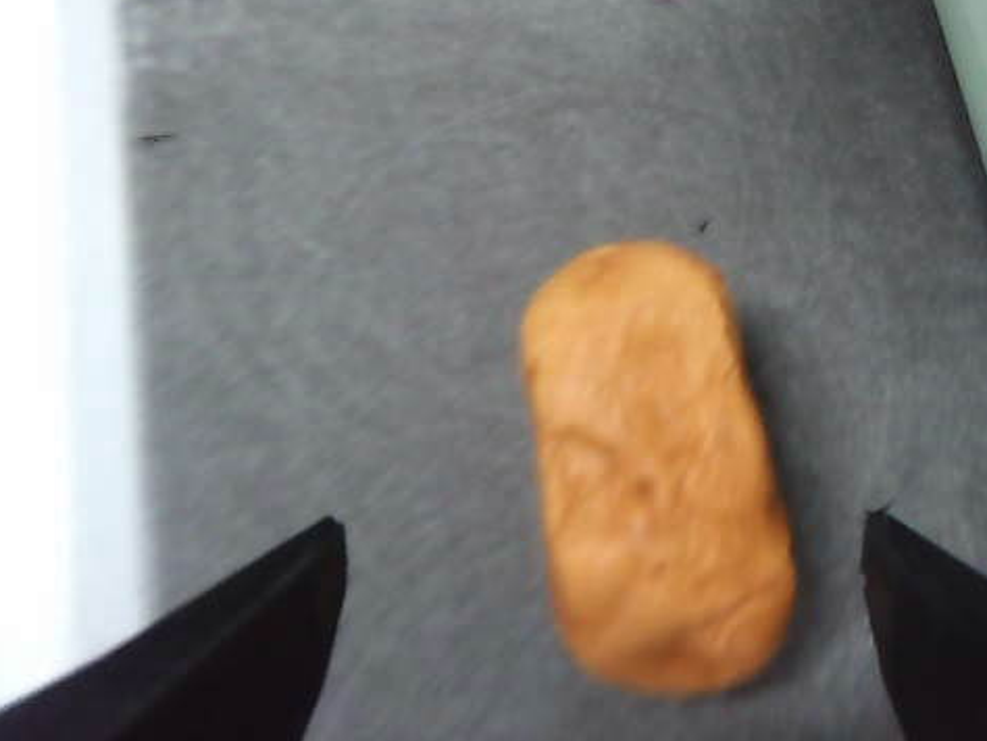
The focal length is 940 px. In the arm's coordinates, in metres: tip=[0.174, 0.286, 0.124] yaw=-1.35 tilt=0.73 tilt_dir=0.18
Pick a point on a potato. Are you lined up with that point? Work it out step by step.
Potato: at (654, 461)
Spot straight below the gripper: (595, 586)
Gap right in the picture ≈ 0.012 m
Gap up in the picture ≈ 0.024 m
Picture right, in the arm's axes = (cos(yaw), sin(yaw)) = (cos(-1.35), sin(-1.35)) = (0.219, -0.976)
Picture up, in the arm's axes = (-sin(yaw), cos(yaw)) = (0.976, 0.219)
Move = gap right × picture right + gap up × picture up = 0.012 × (0.219, -0.976) + 0.024 × (0.976, 0.219) = (0.026, -0.006) m
Goal = tip + move = (0.174, 0.286) + (0.026, -0.006) = (0.200, 0.280) m
Distance to move = √(0.026² + (-0.006)²) = 0.027 m
Lined up (within 0.02 m)? 0.027 ≥ 0.02, so no
